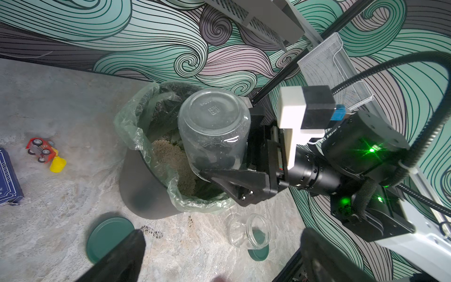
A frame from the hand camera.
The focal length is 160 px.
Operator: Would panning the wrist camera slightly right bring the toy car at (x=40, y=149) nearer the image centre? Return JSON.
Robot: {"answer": "no"}
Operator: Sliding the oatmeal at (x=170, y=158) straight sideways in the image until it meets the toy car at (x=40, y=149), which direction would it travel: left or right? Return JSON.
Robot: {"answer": "left"}
